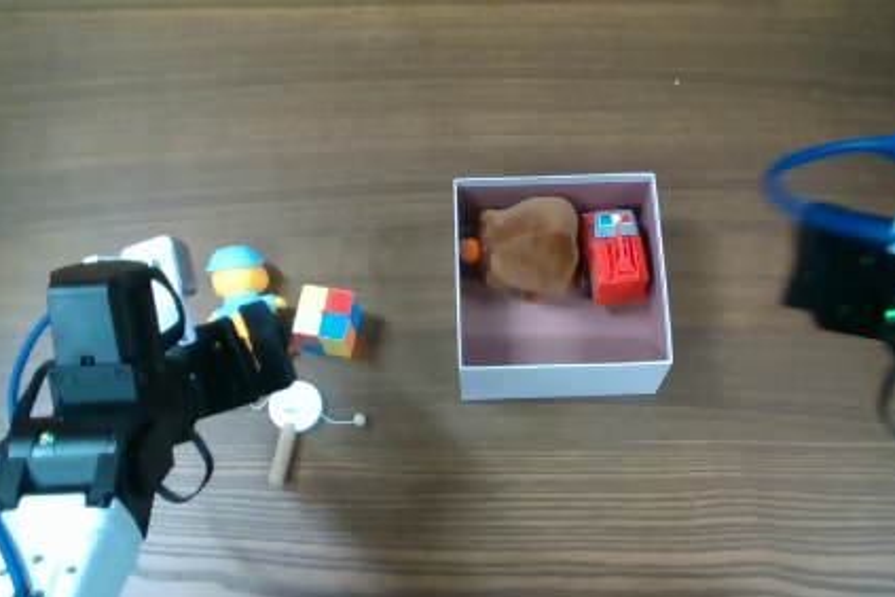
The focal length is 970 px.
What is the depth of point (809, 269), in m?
0.579
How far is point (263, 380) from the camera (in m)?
0.713
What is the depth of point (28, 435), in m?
0.530
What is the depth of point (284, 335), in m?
0.766
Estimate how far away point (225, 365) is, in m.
0.691
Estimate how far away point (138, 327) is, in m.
0.588
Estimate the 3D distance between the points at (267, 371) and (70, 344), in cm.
16.9
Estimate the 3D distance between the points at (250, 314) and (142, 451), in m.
0.191
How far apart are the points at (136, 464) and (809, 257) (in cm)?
40.6
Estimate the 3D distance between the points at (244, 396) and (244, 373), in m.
0.018
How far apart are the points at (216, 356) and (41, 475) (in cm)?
19.3
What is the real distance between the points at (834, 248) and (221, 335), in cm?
41.2
